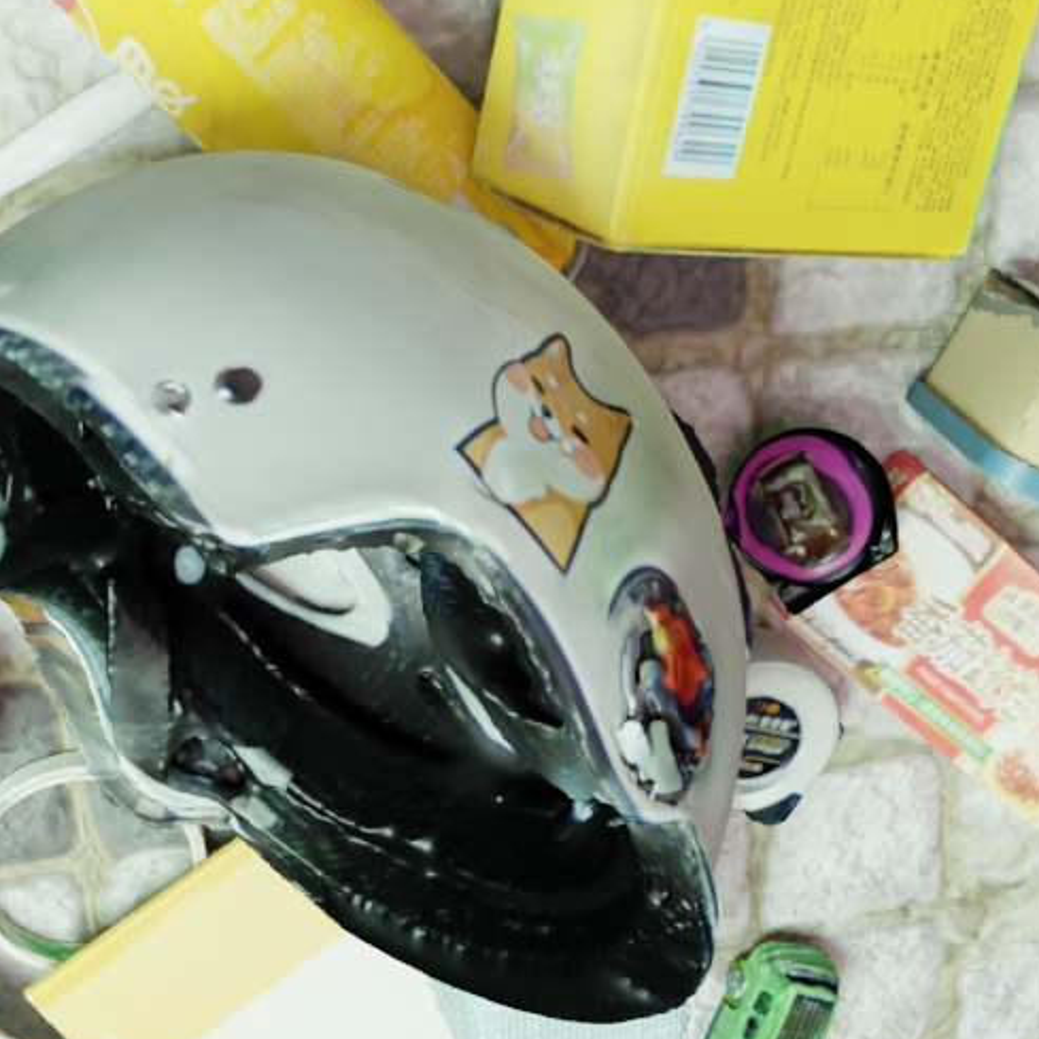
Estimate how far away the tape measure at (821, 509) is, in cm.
67.2
